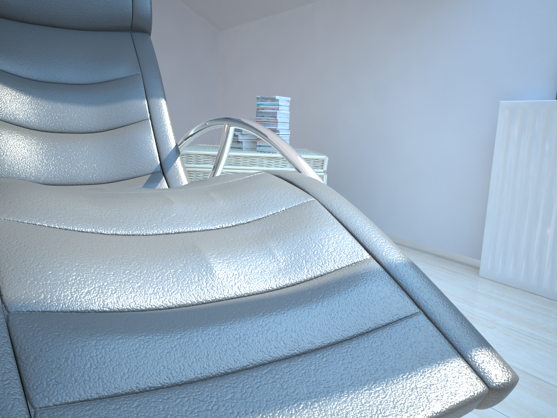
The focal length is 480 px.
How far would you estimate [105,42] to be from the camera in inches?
69.2

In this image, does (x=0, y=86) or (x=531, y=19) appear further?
(x=531, y=19)

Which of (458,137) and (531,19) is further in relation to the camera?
(458,137)

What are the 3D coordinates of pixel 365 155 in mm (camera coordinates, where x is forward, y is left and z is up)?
(3011, -542, 334)

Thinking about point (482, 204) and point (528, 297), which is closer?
point (528, 297)

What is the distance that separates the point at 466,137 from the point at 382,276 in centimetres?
190

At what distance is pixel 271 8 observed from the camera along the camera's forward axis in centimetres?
370

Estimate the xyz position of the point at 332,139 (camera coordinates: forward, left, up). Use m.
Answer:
(3.27, -0.37, 0.47)

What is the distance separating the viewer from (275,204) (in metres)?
0.88

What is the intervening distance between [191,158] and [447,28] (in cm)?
146

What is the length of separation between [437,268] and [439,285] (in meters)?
0.28

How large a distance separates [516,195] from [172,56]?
3.30m

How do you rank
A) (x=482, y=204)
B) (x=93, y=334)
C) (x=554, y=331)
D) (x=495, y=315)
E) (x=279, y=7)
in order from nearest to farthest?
1. (x=93, y=334)
2. (x=554, y=331)
3. (x=495, y=315)
4. (x=482, y=204)
5. (x=279, y=7)

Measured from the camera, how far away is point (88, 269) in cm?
59

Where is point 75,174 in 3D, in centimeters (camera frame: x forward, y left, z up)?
(146, 62, 10)

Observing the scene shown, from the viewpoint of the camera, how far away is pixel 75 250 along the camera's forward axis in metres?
0.61

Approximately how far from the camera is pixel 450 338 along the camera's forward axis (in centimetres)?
65

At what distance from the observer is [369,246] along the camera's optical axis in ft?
2.60

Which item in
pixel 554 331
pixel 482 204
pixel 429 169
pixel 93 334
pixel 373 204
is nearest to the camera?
pixel 93 334

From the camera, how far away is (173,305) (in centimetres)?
61

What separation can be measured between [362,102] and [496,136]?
1.04 meters

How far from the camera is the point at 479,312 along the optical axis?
179 centimetres

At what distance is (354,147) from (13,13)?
203 cm
